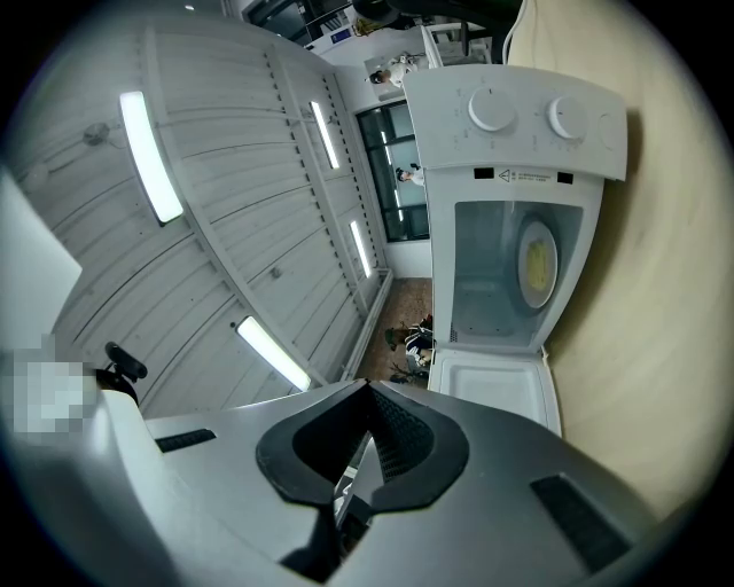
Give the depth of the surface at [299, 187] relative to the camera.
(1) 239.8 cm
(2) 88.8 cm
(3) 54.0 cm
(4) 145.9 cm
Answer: (1) 239.8 cm
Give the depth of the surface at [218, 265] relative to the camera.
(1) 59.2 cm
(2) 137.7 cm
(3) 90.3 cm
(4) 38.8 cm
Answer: (2) 137.7 cm
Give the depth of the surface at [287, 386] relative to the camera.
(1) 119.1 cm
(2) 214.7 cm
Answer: (2) 214.7 cm
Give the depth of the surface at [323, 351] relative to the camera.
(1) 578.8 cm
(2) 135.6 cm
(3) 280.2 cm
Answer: (3) 280.2 cm
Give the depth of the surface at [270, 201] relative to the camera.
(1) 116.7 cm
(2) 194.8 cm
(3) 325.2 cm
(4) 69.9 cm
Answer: (2) 194.8 cm
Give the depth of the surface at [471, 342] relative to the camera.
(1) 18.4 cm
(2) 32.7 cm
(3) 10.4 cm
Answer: (2) 32.7 cm
